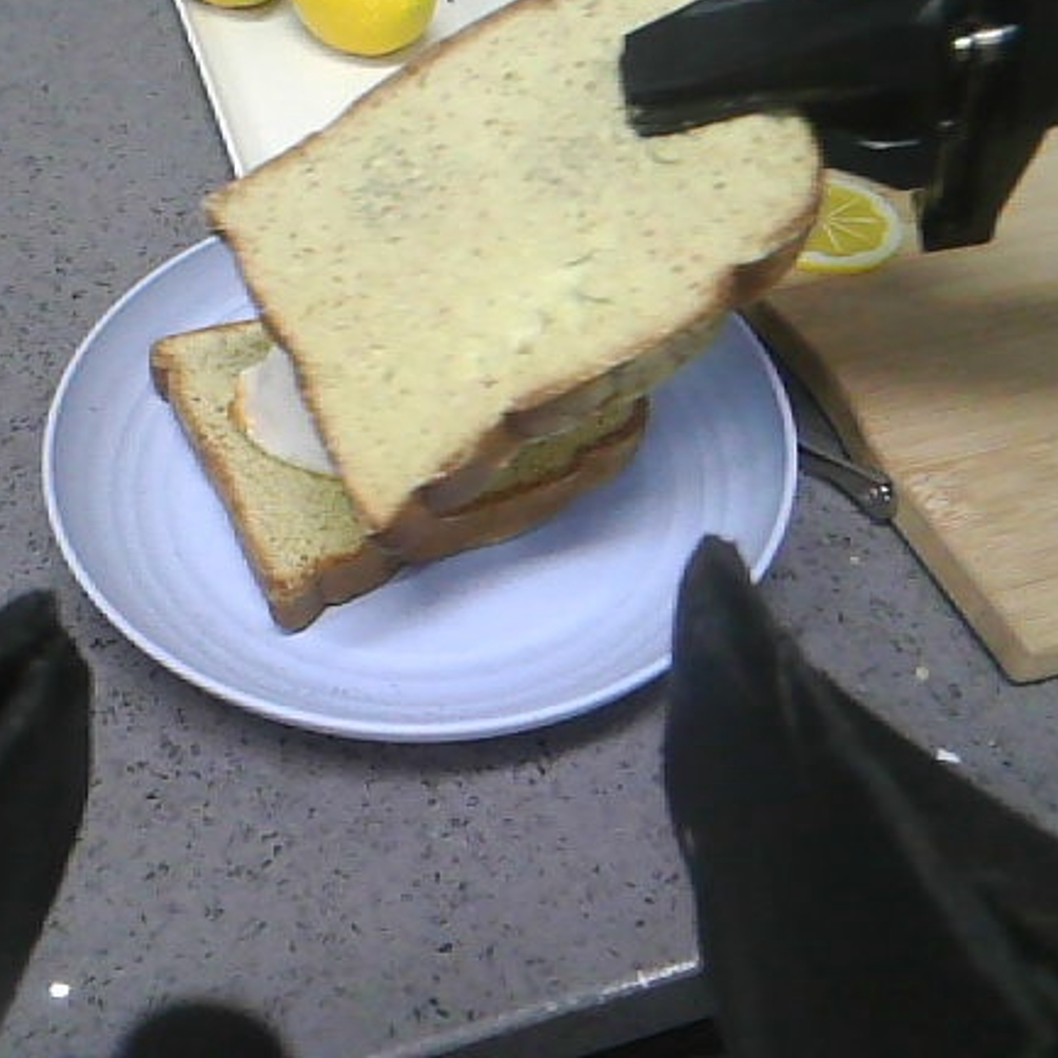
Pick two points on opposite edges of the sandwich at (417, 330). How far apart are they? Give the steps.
Actual span ≈ 18.1 cm
Opposite edges: (207, 471), (738, 117)
Apparent span = √((738 - 207)² + (471 - 117)²) = 638 px
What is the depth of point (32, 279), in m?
0.47
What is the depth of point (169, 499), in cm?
37.7
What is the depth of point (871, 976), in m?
0.08
